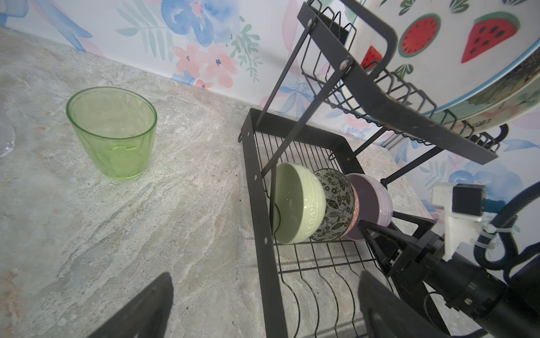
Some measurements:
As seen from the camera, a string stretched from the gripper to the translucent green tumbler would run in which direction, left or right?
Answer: Left
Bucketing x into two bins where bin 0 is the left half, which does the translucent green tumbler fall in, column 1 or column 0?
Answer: Column 0
